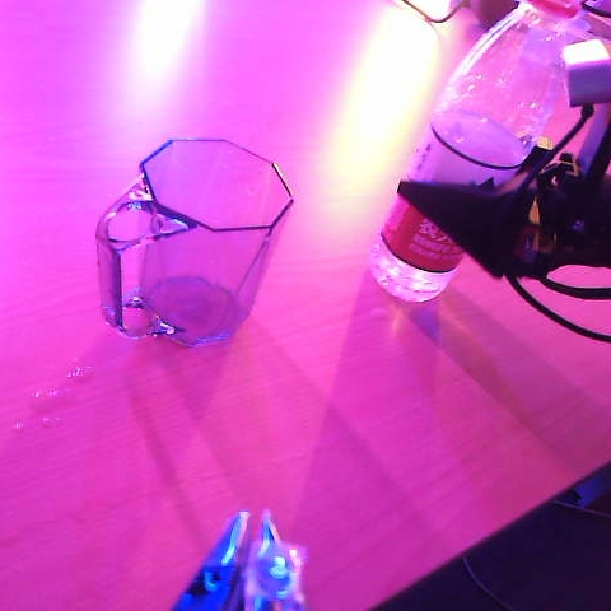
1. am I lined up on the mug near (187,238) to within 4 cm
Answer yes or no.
No.
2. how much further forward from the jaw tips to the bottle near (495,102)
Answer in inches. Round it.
12
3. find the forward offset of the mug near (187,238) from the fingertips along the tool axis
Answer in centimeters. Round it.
20
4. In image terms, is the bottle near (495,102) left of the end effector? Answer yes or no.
No.
